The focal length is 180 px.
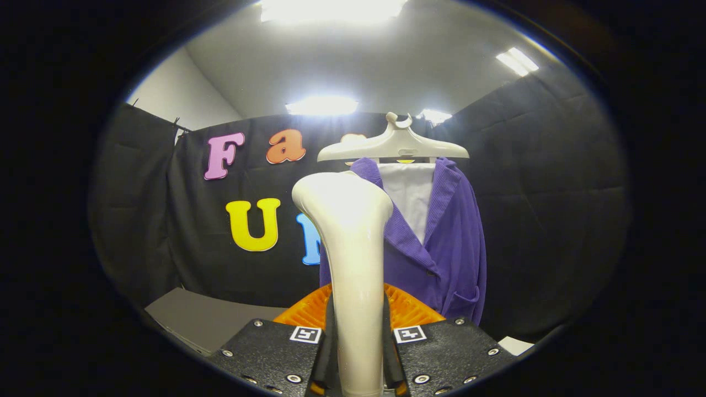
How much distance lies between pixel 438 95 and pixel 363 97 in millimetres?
1210

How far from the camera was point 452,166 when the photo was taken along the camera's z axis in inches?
14.54

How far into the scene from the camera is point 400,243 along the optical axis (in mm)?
315

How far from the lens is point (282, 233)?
0.862 metres

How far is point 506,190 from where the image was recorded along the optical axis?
0.599m

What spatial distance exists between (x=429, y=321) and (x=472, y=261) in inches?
13.96

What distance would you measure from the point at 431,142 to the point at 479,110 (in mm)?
656

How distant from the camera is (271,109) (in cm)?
228.6

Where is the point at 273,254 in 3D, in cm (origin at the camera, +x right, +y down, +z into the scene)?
(-43.4, 28.9, 83.3)

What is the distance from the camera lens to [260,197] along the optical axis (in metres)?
0.854

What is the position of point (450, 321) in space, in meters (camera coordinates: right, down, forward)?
(0.045, 0.064, 0.061)

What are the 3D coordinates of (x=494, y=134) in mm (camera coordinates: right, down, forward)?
(653, -389, 616)

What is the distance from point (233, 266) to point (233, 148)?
0.749 metres

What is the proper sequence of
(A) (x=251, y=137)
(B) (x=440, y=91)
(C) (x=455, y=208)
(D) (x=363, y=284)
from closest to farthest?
(D) (x=363, y=284) → (C) (x=455, y=208) → (A) (x=251, y=137) → (B) (x=440, y=91)

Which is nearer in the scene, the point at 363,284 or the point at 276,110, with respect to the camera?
the point at 363,284

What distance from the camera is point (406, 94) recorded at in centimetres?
222.0

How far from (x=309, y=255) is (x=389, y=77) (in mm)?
2529

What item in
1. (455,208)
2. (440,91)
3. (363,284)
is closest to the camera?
(363,284)

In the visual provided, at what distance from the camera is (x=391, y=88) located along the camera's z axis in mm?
2085

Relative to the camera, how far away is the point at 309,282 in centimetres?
85.6

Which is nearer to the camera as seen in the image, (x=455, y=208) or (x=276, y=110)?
(x=455, y=208)

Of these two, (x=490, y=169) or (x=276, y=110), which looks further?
(x=276, y=110)

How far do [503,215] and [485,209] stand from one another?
0.390ft
